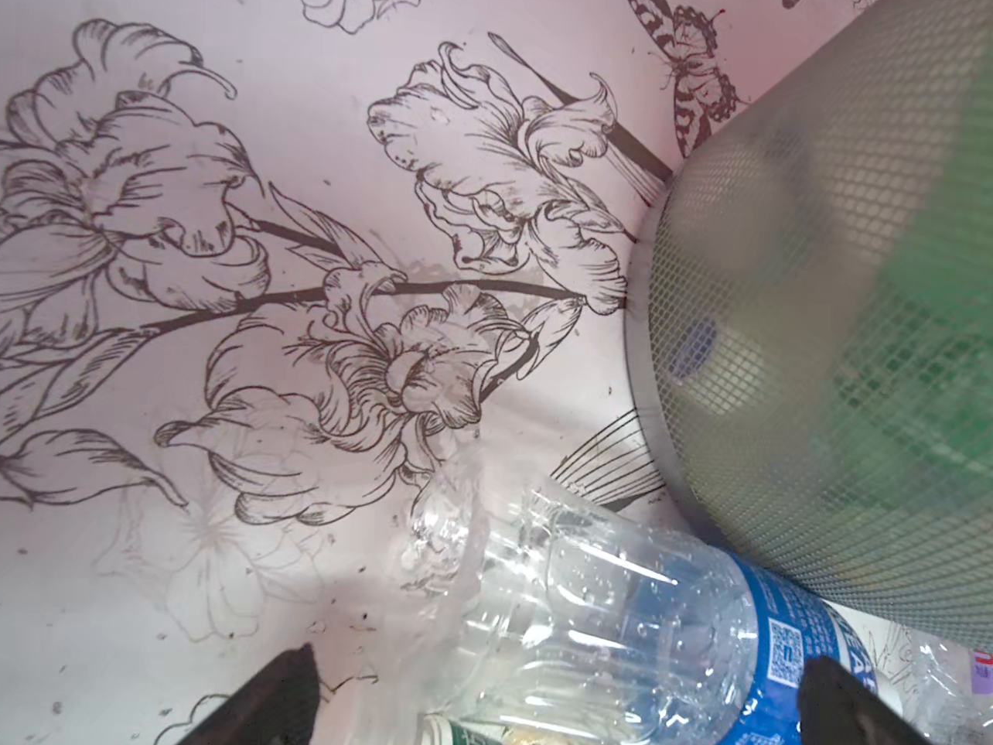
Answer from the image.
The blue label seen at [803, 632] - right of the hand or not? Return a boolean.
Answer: true
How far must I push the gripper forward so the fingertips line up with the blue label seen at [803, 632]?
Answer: 5.3 cm
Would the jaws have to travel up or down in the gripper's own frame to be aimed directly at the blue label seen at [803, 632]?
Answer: down
